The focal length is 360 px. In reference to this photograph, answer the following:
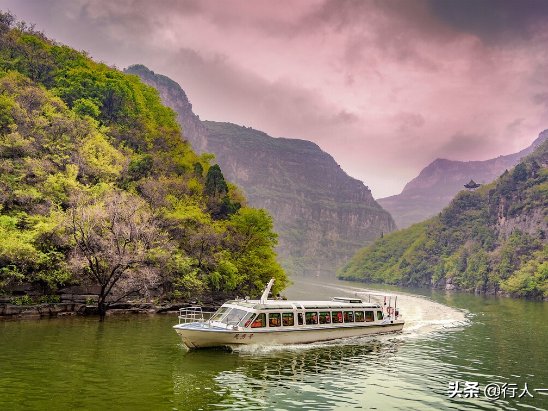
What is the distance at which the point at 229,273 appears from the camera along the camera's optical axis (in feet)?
168

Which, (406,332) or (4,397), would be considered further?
(406,332)

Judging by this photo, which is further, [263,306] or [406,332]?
[406,332]

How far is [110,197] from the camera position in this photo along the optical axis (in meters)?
41.9

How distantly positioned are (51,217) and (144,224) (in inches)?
420

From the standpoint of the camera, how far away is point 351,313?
33242mm

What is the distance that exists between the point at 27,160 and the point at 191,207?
21018 millimetres

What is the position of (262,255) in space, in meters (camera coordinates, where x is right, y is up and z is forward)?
(-1.90, -8.19, 58.96)

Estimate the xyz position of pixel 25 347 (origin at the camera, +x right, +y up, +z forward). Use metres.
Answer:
(-15.31, -8.77, 21.50)

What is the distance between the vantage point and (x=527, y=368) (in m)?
25.9

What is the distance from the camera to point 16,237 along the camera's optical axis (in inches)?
1331

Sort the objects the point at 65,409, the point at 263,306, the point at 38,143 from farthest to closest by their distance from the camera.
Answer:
1. the point at 38,143
2. the point at 263,306
3. the point at 65,409

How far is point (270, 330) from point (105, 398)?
13.6 meters

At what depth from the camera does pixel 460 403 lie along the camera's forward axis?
18118 mm

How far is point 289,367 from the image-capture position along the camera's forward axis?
2206cm

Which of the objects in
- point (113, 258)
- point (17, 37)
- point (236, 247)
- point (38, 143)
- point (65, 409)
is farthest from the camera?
point (17, 37)

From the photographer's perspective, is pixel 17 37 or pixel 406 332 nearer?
pixel 406 332

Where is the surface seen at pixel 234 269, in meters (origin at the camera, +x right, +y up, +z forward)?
(-5.66, -9.15, 51.19)

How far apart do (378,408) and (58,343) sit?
20.1 m

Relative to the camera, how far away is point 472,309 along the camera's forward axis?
232ft

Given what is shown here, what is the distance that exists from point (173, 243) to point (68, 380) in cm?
2960

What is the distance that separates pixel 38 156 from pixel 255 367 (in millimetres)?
41695

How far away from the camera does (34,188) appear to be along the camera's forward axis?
40658 mm
